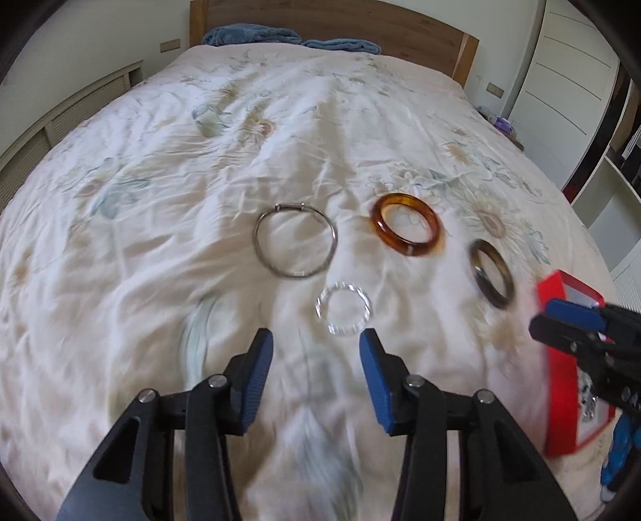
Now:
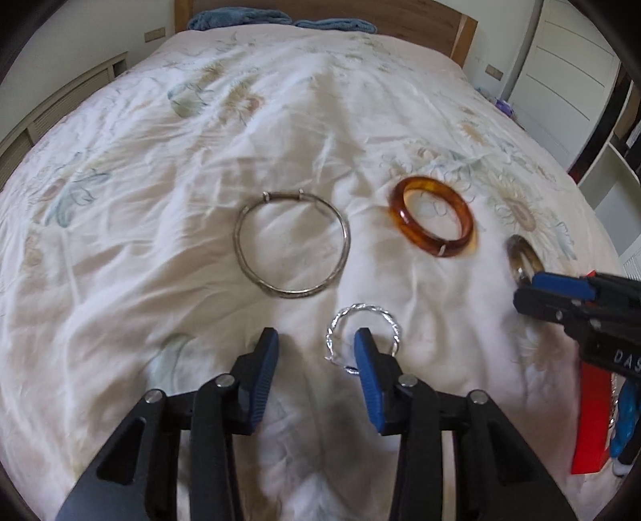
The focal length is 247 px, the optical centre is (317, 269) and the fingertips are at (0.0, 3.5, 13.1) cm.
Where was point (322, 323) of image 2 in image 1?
[314, 297]
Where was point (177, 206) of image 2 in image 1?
[213, 210]
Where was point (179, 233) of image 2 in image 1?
[216, 228]
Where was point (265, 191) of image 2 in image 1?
[276, 203]
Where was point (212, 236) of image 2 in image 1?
[239, 232]
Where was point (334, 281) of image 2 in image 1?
[324, 269]
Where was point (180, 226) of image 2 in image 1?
[217, 224]
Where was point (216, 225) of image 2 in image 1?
[242, 225]
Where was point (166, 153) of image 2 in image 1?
[197, 168]
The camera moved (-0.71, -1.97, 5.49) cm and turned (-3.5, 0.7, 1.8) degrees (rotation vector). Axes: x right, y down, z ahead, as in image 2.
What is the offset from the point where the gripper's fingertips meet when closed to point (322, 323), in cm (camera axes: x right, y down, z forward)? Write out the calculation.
In image 1: (314, 297)
Lens distortion: small
With the camera's turn undone = (314, 297) rotated by (3.5, -0.7, -1.8) degrees = (312, 282)
Parallax in y = 282 − 323 = -41 px
Pixels from centre = 282 − 269 = 13 px
Depth = (focal length × move down − pixels from centre × move ahead) / parallax = (247 × (-1.97) − 13 × 5.49) / (-41) = (-486.59 − 71.37) / (-41) = -557.96 / (-41) = 13.6 cm
Right of the camera = (x − centre x) × depth / focal length = (322 − 317) × 13.6 / 247 = 0.3 cm
Down from the camera = (y − centre y) × depth / focal length = (323 − 269) × 13.6 / 247 = 3.0 cm
From the fingertips = (right, down, depth) − fingertips = (0.3, 3.0, 13.6) − (0.0, 3.5, 13.1) = (0.3, -0.5, 0.5) cm
Between the fingers? maybe
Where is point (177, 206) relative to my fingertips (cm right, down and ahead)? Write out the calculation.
In image 1: (213, 210)
Lens distortion: too large to triangulate
Depth by eye ≈ 12.7 cm
Right of the camera ≈ -8.3 cm
Down from the camera ≈ -3.8 cm
From the fingertips = (right, down, depth) − fingertips = (-8.3, -3.8, 12.7) − (0.0, 3.5, 13.1) = (-8.3, -7.3, -0.4) cm
Between the fingers? no
